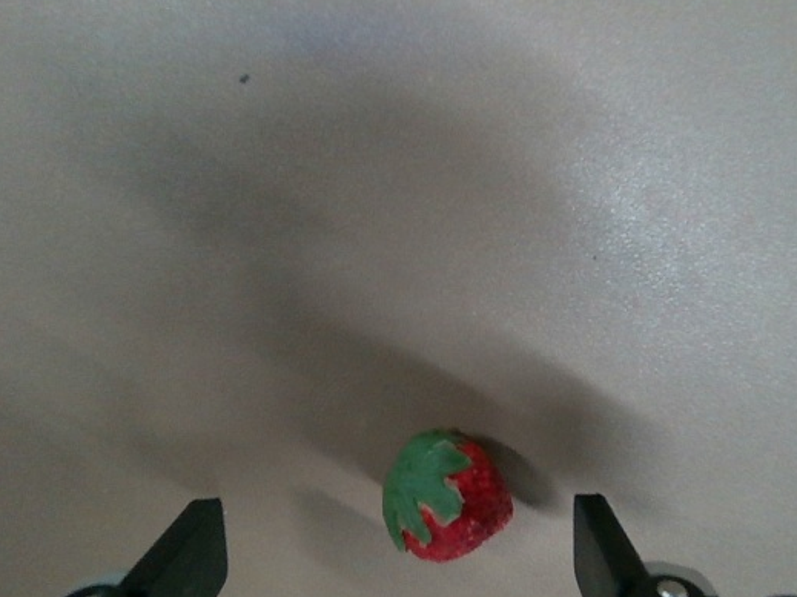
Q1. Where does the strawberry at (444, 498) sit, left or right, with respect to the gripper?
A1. The strawberry at (444, 498)? right.

